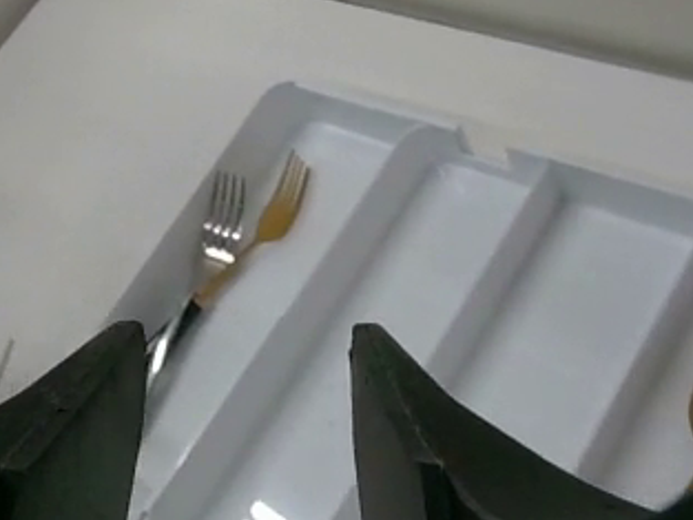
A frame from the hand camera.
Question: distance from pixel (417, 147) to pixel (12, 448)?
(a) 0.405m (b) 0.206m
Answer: a

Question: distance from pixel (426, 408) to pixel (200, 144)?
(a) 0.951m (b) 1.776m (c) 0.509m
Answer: c

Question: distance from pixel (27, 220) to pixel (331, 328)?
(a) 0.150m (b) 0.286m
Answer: b

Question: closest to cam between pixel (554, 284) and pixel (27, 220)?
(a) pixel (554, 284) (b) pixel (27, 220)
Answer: a

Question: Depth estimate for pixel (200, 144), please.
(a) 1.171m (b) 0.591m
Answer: b

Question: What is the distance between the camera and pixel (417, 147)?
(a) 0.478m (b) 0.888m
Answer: a

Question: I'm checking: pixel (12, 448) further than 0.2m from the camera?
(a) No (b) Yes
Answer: a

